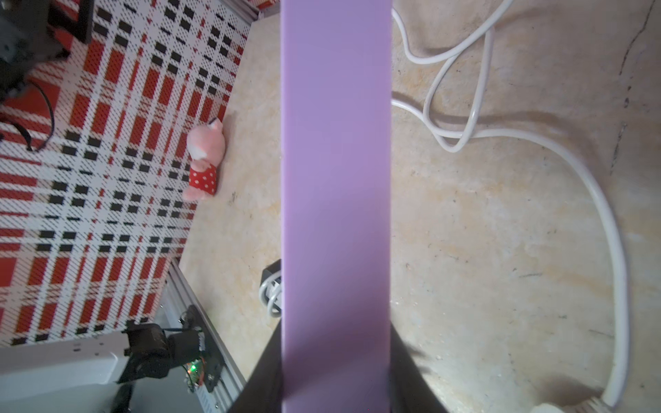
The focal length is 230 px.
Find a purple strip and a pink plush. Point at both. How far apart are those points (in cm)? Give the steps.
Purple strip: pixel (336, 35), depth ~ 6.3 cm
Pink plush: pixel (205, 141), depth ~ 57.6 cm
Difference across the image ~ 33.5 cm
Depth difference = 57.6 - 6.3 = 51.3 cm
Total distance = sqrt(difference across the image**2 + depth difference**2) = sqrt(33.5**2 + 51.3**2) = 61.3 cm
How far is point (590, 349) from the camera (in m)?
0.183
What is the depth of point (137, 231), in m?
0.656
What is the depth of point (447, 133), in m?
0.272
